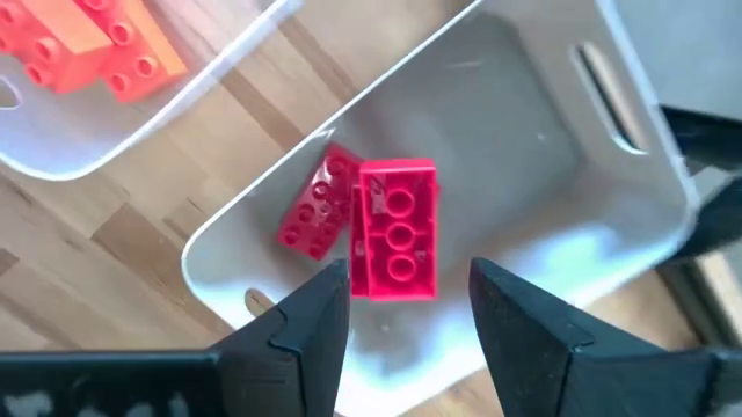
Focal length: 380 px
Query: How far from the camera would you say the red block at column 398, row 180 is?
A: 8 cm B: 4 cm C: 16 cm D: 30 cm
Result: C
Query: Along the hand's up/down axis, how far is the orange block at column 52, row 38 from the gripper's pointing line?
A: 7 cm up B: 7 cm down
Result: A
Query: How much reach is still needed along the approach axis to get level with the orange block at column 52, row 38?
A: 7 cm B: 13 cm C: 2 cm D: 4 cm
Result: A
Query: you need to point at the red block at column 398, row 180 - up or down in your camera picture?
A: up B: down
Result: A
